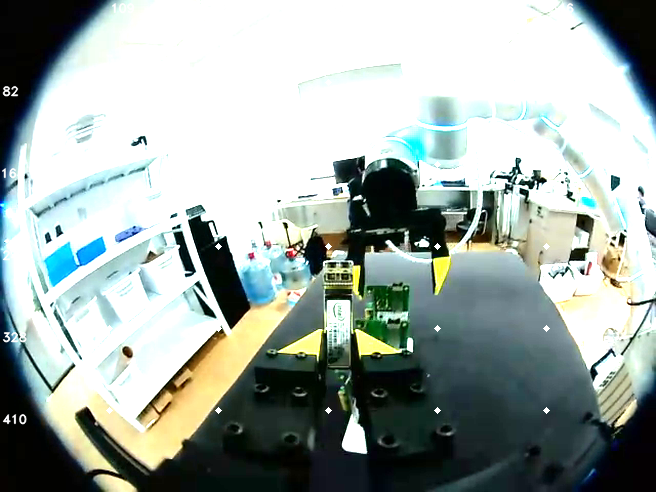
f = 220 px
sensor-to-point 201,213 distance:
5ft
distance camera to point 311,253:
8ft
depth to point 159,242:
4ft
